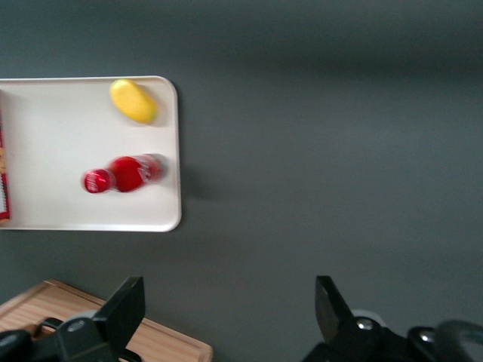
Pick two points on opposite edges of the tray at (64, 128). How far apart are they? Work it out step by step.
Real size ≈ 31.3 cm
Edge pixels: (5, 153), (178, 153)
Size in the image = 178 − 5 = 173 px
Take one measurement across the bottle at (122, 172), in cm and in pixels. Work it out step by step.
Real size ≈ 4.8 cm
Edge pixels: (118, 157), (129, 191)
Size in the image = √((129 − 118)² + (191 − 157)²) = 36 px
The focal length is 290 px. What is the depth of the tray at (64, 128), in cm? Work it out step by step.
Depth = focal length × real size / size in the image = 290 × 31.3 / 173 = 52.5 cm
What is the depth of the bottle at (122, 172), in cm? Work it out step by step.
Depth = focal length × real size / size in the image = 290 × 4.8 / 36 = 38.7 cm
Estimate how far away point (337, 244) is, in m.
0.511
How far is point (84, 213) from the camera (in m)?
0.524
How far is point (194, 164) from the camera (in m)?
0.503
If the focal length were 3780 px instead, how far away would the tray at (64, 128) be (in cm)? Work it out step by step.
Depth = focal length × real size / size in the image = 3780 × 31.3 / 173 = 683.9 cm
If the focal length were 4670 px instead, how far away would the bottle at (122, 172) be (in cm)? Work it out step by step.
Depth = focal length × real size / size in the image = 4670 × 4.8 / 36 = 622.7 cm
